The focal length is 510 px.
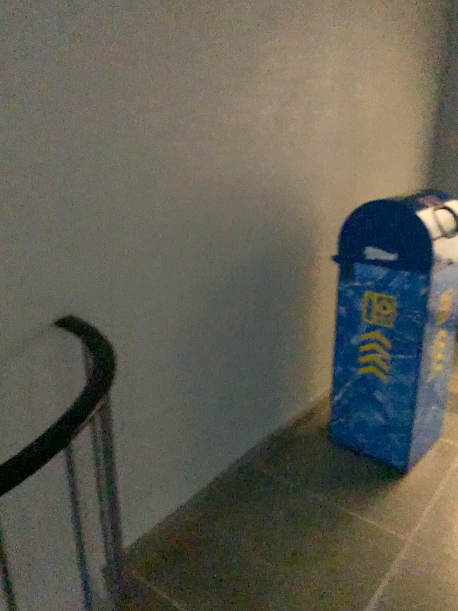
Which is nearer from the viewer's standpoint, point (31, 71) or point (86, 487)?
point (31, 71)

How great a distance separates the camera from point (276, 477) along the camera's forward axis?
2.08m

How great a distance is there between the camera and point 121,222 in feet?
4.49

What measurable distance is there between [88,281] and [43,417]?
364 millimetres

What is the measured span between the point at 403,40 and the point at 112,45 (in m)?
1.80

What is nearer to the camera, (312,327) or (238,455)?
(238,455)

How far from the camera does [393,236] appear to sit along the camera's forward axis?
1.88 m

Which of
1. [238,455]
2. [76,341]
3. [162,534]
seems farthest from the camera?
[238,455]

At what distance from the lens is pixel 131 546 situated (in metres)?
1.68

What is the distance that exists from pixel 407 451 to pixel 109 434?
4.70 feet

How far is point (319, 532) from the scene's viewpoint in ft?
5.89

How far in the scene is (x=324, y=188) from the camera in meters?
2.18

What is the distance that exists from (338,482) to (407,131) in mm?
1848

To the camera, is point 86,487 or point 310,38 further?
point 310,38

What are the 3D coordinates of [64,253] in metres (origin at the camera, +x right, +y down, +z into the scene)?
(-0.40, -0.11, 1.25)

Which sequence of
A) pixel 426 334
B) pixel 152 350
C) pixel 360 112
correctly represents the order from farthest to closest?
pixel 360 112 > pixel 426 334 > pixel 152 350

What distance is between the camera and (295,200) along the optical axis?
2027mm

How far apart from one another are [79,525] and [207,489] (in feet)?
2.00

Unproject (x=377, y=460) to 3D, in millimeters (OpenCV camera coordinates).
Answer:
(630, 685, 2174)

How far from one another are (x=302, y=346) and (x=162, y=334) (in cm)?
91

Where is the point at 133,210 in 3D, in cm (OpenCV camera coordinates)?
(-26, -24, 139)

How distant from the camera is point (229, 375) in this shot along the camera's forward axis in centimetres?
192

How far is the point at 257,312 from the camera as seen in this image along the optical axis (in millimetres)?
1982
